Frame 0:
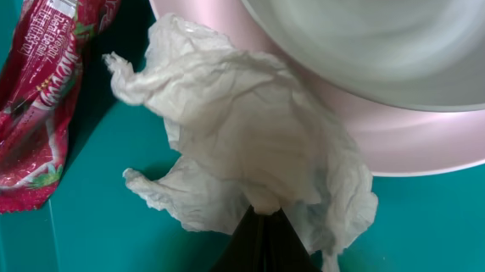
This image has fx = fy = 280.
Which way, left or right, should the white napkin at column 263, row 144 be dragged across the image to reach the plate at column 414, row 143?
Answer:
right
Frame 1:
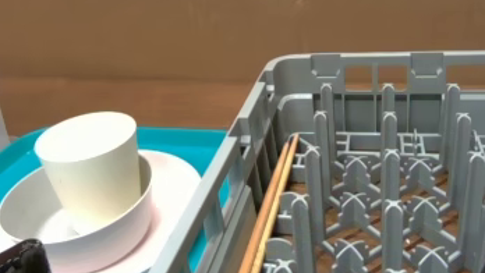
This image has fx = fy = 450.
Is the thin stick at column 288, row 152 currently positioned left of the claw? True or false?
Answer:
false
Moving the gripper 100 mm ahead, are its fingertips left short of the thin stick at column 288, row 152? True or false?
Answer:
true
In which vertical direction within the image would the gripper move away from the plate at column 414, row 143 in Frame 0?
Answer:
down
